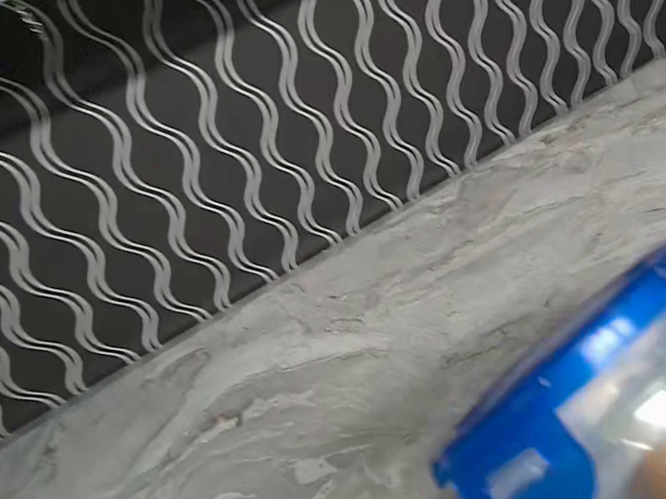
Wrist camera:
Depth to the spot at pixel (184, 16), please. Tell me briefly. The spot at pixel (184, 16) appears at a camera distance of 0.504 m.
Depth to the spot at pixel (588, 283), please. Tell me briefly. The spot at pixel (588, 283) appears at a camera distance of 0.420 m.
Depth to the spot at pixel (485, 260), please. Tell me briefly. The spot at pixel (485, 260) appears at a camera distance of 0.492 m.
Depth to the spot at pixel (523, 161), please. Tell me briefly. The spot at pixel (523, 161) appears at a camera distance of 0.571 m.
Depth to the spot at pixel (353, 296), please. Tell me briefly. The spot at pixel (353, 296) appears at a camera distance of 0.532 m.
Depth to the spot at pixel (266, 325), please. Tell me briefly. The spot at pixel (266, 325) appears at a camera distance of 0.554 m.
